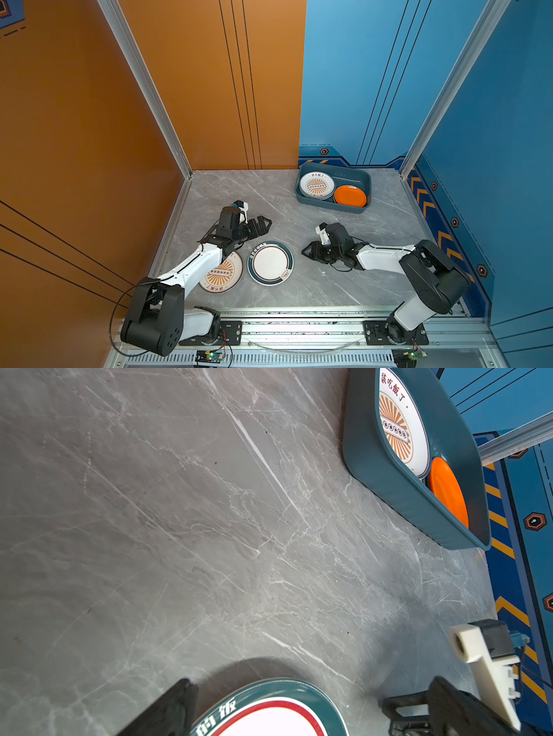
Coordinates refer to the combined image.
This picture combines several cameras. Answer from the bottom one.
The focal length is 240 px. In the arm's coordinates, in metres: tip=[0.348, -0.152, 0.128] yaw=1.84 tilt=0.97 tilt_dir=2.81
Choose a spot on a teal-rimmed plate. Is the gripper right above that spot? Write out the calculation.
Teal-rimmed plate: pixel (274, 734)
Going straight down, the gripper lands at: (210, 664)
Gap right in the picture ≈ 0.054 m
Gap up in the picture ≈ -0.054 m
Picture right, in the arm's axes = (cos(yaw), sin(yaw)) = (cos(1.84), sin(1.84)) = (-0.266, 0.964)
Picture up, in the arm's axes = (-sin(yaw), cos(yaw)) = (-0.964, -0.266)
Move = gap right · picture right + gap up · picture up = 0.054 · (-0.266, 0.964) + (-0.054) · (-0.964, -0.266) = (0.038, 0.066) m
New position = tip + move = (0.348, -0.152) + (0.038, 0.066) = (0.386, -0.086) m
Length of the move = √(0.038² + 0.066²) = 0.076 m
Lined up (within 0.02 m)? 0.076 ≥ 0.02, so no
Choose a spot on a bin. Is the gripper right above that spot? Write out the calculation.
Bin: pixel (371, 465)
Going straight down, the gripper lands at: (210, 664)
Gap right in the picture ≈ 0.153 m
Gap up in the picture ≈ 0.201 m
Picture right, in the arm's axes = (cos(yaw), sin(yaw)) = (cos(1.84), sin(1.84)) = (-0.266, 0.964)
Picture up, in the arm's axes = (-sin(yaw), cos(yaw)) = (-0.964, -0.266)
Move = gap right · picture right + gap up · picture up = 0.153 · (-0.266, 0.964) + 0.201 · (-0.964, -0.266) = (-0.234, 0.094) m
New position = tip + move = (0.348, -0.152) + (-0.234, 0.094) = (0.114, -0.058) m
Length of the move = √((-0.234)² + 0.094²) = 0.252 m
Lined up (within 0.02 m)? 0.252 ≥ 0.02, so no
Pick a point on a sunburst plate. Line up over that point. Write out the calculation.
Sunburst plate: pixel (401, 424)
Going straight down, the gripper lands at: (210, 664)
Gap right in the picture ≈ 0.259 m
Gap up in the picture ≈ 0.326 m
Picture right, in the arm's axes = (cos(yaw), sin(yaw)) = (cos(1.84), sin(1.84)) = (-0.266, 0.964)
Picture up, in the arm's axes = (-sin(yaw), cos(yaw)) = (-0.964, -0.266)
Move = gap right · picture right + gap up · picture up = 0.259 · (-0.266, 0.964) + 0.326 · (-0.964, -0.266) = (-0.383, 0.163) m
New position = tip + move = (0.348, -0.152) + (-0.383, 0.163) = (-0.035, 0.011) m
Length of the move = √((-0.383)² + 0.163²) = 0.416 m
Lined up to begin with (within 0.02 m)? 0.416 ≥ 0.02, so no
